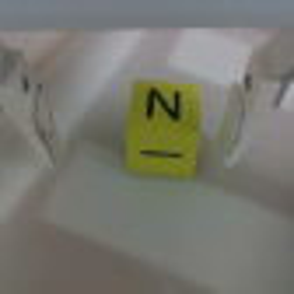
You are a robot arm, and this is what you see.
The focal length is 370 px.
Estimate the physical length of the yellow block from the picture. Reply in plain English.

Judging from the image, the yellow block is about 1.7 in long.

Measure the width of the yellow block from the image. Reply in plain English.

The yellow block is approximately 1.2 in in width.

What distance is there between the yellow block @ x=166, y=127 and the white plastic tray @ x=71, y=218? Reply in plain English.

The distance separating the yellow block and the white plastic tray is roughly 2.4 in.

